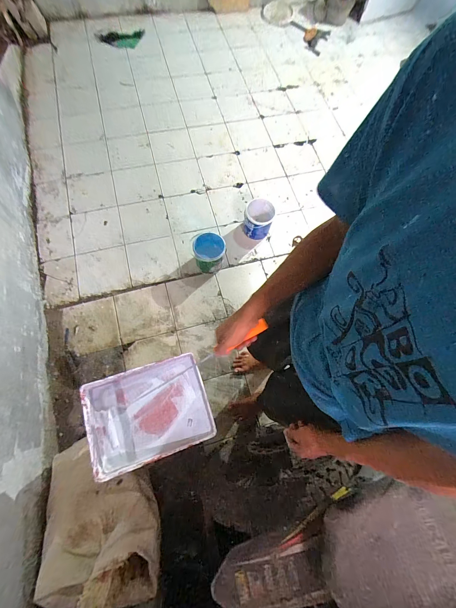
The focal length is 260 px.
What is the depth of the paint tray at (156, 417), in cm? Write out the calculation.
Endpoints: (86, 436), (207, 397)
True span ~ 39.7 cm
Span in the image = sqrt((207 - 86)**2 + (436 - 397)**2) = 127 px
Distance from the camera = focal length * true span / span in the image = 260 * 39.7 / 127 = 81.3 cm
